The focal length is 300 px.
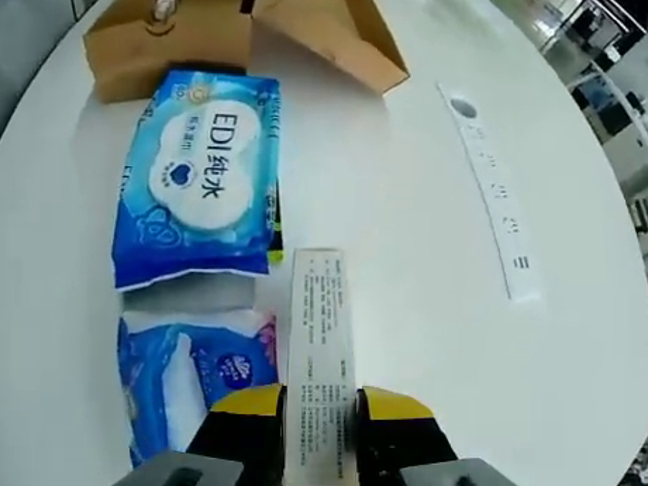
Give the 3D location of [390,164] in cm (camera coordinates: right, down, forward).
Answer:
(6.2, -7.3, 26.4)

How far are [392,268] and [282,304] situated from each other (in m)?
0.089

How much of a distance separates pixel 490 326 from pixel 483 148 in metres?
0.214

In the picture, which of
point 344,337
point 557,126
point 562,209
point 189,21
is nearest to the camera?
point 344,337

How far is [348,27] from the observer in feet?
1.025

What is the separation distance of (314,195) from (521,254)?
23.1cm

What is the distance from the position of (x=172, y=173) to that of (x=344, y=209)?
0.433ft

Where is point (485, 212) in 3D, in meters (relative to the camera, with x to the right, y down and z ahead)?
(0.168, -0.033, 0.278)

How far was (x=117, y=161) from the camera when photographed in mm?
203

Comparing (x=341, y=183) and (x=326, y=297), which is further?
(x=341, y=183)

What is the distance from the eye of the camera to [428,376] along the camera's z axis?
0.203 m

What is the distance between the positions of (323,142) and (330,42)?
91 millimetres

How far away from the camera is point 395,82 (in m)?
0.258

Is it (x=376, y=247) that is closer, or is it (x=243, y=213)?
(x=243, y=213)

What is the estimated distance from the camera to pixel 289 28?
19.1 cm

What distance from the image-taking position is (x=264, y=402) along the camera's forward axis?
0.088 meters

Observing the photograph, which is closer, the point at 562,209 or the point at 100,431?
the point at 100,431

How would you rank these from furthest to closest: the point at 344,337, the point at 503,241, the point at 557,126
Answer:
the point at 557,126, the point at 503,241, the point at 344,337

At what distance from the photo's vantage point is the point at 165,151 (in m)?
0.181

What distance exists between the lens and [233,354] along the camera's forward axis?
128 mm

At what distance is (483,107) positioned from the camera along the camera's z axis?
0.356 m

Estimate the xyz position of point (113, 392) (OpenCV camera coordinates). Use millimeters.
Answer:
(-141, 100, 145)

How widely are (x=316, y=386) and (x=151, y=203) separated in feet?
0.487
